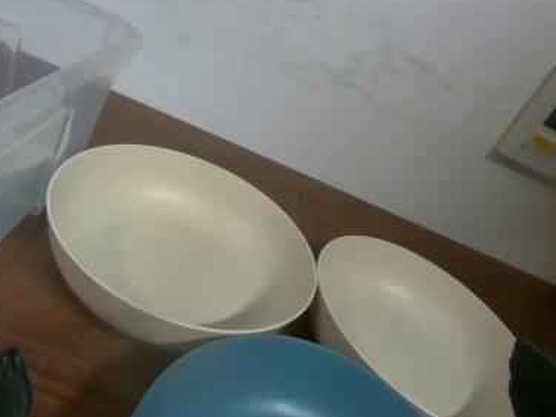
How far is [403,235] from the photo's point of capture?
2.100 feet

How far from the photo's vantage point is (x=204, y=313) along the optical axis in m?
0.359

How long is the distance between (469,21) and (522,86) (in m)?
0.110

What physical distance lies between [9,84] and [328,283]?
0.318 metres

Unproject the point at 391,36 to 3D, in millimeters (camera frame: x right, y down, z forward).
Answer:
(132, -202, 558)

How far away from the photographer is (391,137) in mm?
626

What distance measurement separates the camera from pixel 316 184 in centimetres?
64.4

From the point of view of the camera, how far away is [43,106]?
193 millimetres

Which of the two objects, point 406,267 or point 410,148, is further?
point 410,148

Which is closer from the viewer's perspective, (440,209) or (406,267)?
(406,267)

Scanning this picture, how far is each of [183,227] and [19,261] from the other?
14.0 centimetres

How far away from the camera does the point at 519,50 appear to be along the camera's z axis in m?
0.568

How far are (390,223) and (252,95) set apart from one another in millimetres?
249

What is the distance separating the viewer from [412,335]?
1.505 ft

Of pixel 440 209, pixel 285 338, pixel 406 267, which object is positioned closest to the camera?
pixel 285 338

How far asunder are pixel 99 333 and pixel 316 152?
1.322ft

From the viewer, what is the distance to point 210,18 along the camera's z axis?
1.788 feet

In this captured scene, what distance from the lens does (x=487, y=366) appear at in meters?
0.434

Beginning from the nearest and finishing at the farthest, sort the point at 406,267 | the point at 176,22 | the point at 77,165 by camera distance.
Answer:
the point at 77,165
the point at 406,267
the point at 176,22

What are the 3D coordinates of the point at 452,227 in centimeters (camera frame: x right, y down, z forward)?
(24.8, 2.7, 69.7)

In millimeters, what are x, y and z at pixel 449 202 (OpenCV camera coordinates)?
(237, -9, 677)

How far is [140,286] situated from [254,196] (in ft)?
0.434

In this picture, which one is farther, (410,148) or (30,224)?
(410,148)
